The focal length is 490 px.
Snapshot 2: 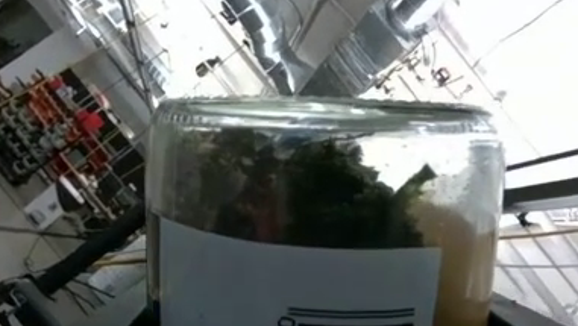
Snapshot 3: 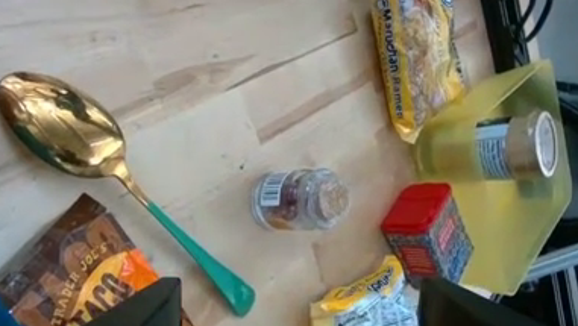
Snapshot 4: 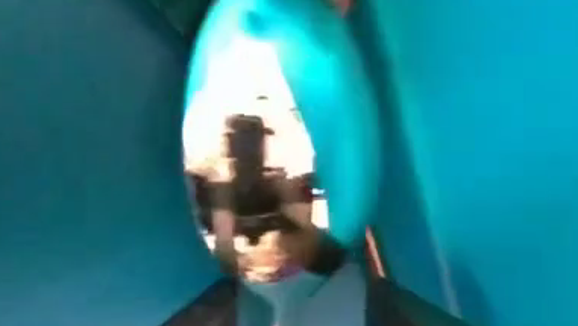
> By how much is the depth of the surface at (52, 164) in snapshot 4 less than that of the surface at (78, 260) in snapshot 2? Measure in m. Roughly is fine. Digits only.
0.9
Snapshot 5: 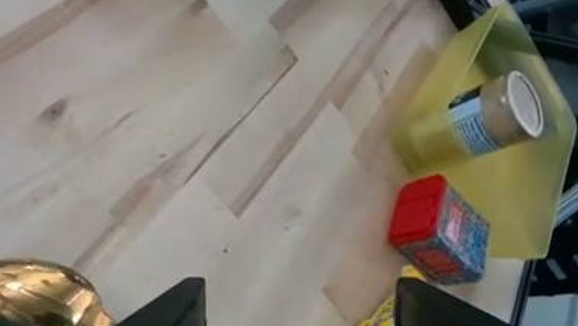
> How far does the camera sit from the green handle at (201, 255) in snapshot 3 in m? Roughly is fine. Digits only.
0.3
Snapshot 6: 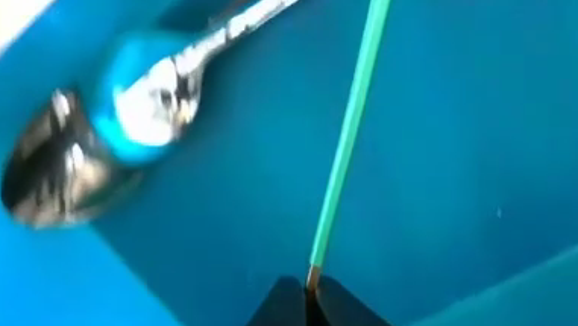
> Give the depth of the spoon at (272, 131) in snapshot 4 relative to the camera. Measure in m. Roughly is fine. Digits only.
0.1
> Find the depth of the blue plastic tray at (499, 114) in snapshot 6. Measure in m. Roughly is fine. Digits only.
0.2
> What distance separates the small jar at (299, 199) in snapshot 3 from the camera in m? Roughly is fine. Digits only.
0.3
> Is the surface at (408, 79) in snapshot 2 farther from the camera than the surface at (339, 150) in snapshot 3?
yes
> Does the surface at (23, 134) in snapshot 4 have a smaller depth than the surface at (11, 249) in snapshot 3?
yes
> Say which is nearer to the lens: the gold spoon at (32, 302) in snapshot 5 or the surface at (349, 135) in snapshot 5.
gold spoon at (32, 302) in snapshot 5
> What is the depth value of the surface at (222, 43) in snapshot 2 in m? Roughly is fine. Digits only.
4.5
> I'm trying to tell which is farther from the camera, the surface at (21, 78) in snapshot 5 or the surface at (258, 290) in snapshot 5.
surface at (258, 290) in snapshot 5
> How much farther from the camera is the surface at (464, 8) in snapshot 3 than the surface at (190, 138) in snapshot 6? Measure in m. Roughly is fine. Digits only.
0.4
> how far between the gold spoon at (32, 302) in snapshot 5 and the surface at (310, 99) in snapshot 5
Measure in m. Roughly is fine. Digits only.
0.3
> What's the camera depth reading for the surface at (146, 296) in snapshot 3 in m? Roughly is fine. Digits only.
0.1
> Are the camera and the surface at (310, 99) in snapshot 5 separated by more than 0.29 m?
yes
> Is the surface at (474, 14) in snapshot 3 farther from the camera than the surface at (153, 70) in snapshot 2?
no
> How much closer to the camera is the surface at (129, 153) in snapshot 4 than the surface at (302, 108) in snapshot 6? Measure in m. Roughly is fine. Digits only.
0.1
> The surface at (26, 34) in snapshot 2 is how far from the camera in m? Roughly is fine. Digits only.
4.4
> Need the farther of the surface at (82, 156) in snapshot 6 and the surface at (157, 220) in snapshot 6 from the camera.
surface at (157, 220) in snapshot 6
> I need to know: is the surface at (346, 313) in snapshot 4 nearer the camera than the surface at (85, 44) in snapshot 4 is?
no
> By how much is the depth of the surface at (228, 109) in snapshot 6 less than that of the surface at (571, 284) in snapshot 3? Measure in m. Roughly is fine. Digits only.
0.6
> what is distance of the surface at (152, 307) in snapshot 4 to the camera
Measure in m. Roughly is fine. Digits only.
0.1
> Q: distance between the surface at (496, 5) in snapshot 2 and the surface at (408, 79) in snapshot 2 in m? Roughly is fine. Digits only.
0.7
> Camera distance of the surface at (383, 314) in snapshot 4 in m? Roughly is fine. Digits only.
0.1
